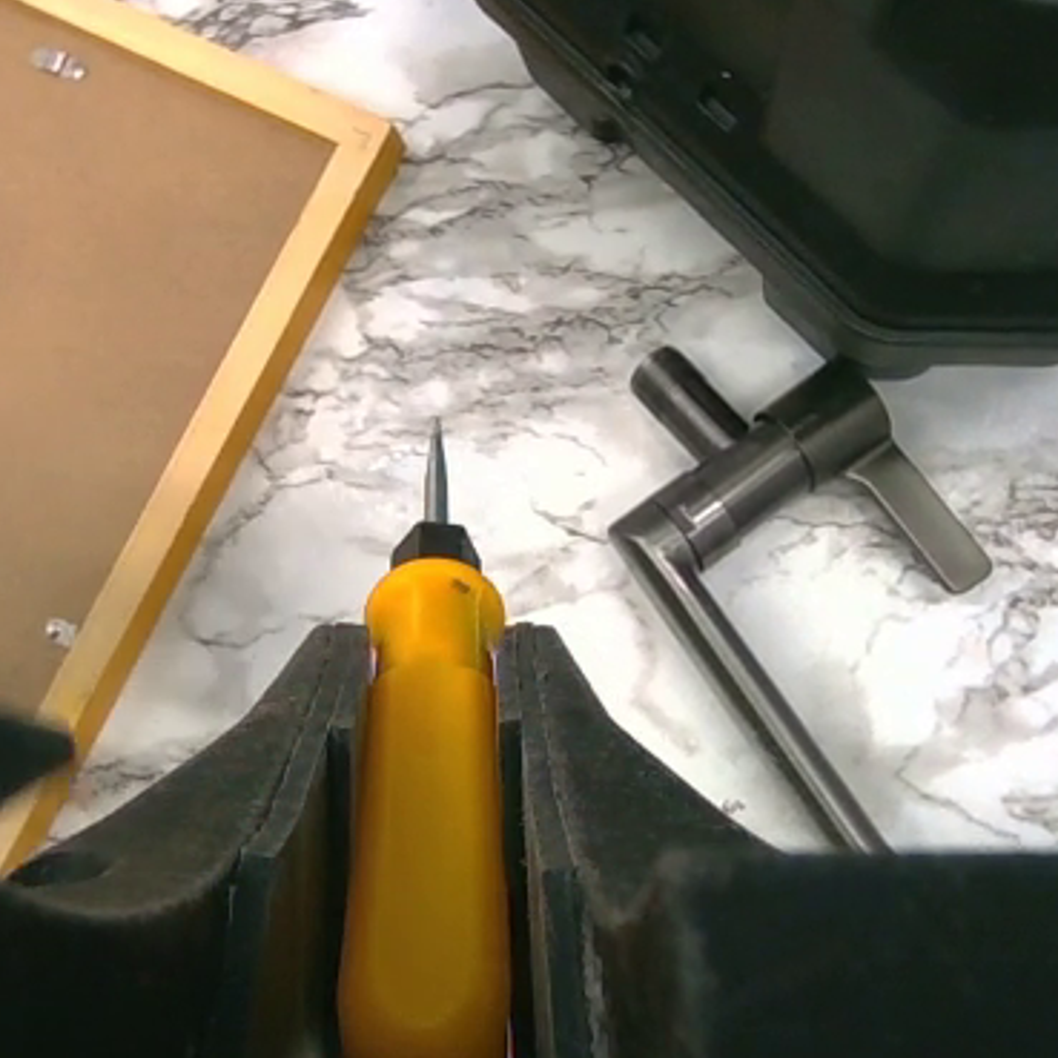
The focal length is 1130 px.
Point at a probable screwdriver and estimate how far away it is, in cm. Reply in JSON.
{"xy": [420, 996], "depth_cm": 9.3}
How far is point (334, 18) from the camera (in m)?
0.406
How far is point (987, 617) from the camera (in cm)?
33.9
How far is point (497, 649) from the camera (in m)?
0.140
